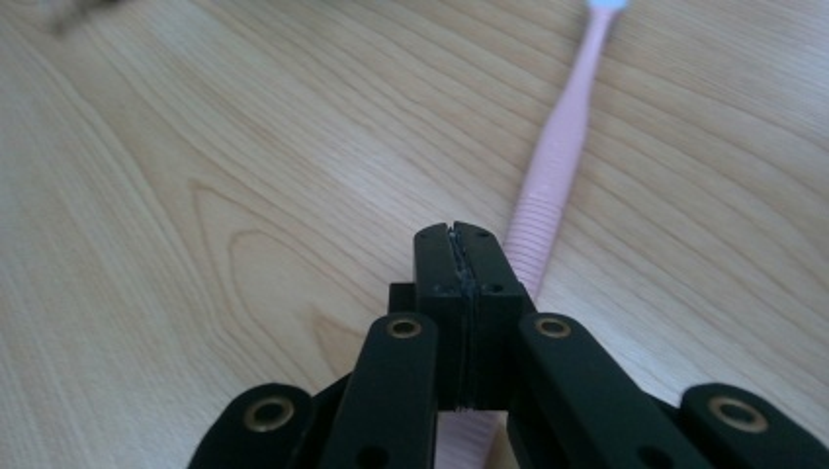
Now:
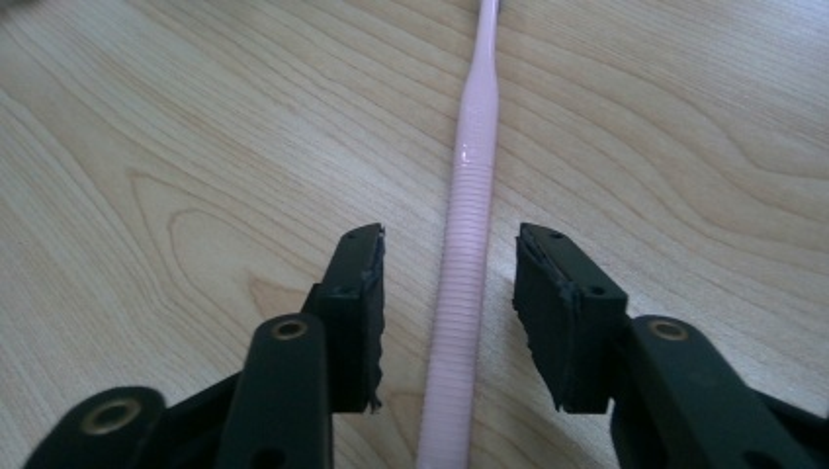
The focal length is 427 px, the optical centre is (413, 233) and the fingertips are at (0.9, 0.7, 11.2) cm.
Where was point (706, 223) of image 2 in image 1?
out of view
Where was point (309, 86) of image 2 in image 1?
[391, 108]
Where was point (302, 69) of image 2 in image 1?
[383, 88]
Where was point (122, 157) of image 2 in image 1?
[186, 167]
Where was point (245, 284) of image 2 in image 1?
[309, 321]
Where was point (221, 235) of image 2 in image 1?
[286, 263]
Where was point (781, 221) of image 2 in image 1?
out of view
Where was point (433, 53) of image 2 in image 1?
[529, 82]
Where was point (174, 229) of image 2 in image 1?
[235, 251]
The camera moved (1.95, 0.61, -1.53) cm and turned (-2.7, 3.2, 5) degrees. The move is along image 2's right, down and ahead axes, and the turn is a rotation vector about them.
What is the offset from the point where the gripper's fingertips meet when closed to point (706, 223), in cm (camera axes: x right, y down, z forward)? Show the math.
Match in image 1: out of view, so can't triangulate
Depth by eye ≈ 12.3 cm
Right of the camera = (x - centre x) · depth / focal length = (706 - 413) · 12.3 / 427 = 8.4 cm
Down from the camera = (y - centre y) · depth / focal length = (223 - 233) · 12.3 / 427 = -0.3 cm
Offset = (right, down, depth) - fingertips = (8.4, -0.3, 12.3) - (0.9, 0.7, 11.2) = (7.5, -1.0, 1.1) cm
Would the fingertips close on that exact spot? no
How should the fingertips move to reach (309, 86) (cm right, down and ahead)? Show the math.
Match in image 1: (391, 108)
Lens distortion: small
With the camera's turn undone = (391, 108) rotated by (2.7, -3.2, -5) degrees = (355, 89)
Parallax in x = 355 - 309 = 46 px
Pixels from centre = 355 - 413 = -58 px
Depth = (focal length · move right - pixels from centre · move ahead) / parallax = (427 · 1.95 - (-58) · (-1.53)) / 46 = (832.65 - 88.74) / 46 = 743.91 / 46 = 16.2 cm
Right of the camera = (x - centre x) · depth / focal length = (309 - 413) · 16.2 / 427 = -3.9 cm
Down from the camera = (y - centre y) · depth / focal length = (86 - 233) · 16.2 / 427 = -5.6 cm
Offset = (right, down, depth) - fingertips = (-3.9, -5.6, 16.2) - (0.9, 0.7, 11.2) = (-4.8, -6.3, 5.0) cm
Would the fingertips close on that exact spot? no
